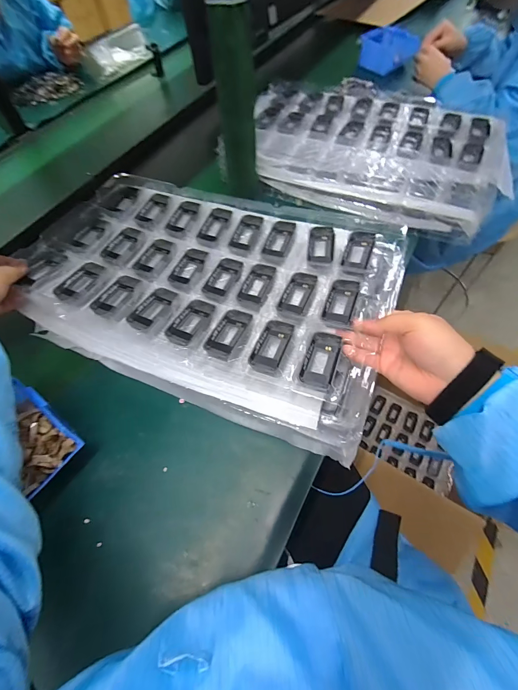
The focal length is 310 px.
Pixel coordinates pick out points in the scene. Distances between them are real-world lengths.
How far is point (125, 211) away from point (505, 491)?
0.603 m

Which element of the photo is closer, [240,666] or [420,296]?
[240,666]

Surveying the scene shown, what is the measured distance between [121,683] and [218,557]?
17.6cm

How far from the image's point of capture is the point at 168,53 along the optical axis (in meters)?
0.943

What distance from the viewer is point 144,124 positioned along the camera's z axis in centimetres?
94.3

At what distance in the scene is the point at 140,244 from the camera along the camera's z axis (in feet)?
1.590

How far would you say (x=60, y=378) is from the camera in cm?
51.9

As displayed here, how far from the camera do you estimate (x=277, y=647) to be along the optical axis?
0.215m

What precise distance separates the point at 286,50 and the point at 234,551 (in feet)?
5.412

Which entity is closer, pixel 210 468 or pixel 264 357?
pixel 264 357

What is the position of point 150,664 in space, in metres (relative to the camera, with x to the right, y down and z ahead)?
(-0.069, 0.204, 0.201)

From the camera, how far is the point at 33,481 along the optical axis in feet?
1.243

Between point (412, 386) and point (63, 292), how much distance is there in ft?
1.442

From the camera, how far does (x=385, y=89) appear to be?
0.908 metres

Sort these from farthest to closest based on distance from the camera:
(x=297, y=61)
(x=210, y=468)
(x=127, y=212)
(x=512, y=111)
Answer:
(x=297, y=61) > (x=512, y=111) > (x=127, y=212) > (x=210, y=468)

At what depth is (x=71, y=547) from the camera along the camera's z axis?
34.8 centimetres

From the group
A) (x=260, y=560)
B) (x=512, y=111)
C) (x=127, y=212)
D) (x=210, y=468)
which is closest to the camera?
(x=260, y=560)

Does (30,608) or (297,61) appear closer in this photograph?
(30,608)

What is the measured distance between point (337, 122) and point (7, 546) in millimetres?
816

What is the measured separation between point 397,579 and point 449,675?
0.220 meters

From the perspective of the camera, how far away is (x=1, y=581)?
0.787 feet

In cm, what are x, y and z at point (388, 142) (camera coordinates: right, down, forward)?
(24.8, -38.7, 60.1)

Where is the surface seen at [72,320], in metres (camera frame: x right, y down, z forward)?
(-0.236, -0.031, 0.398)
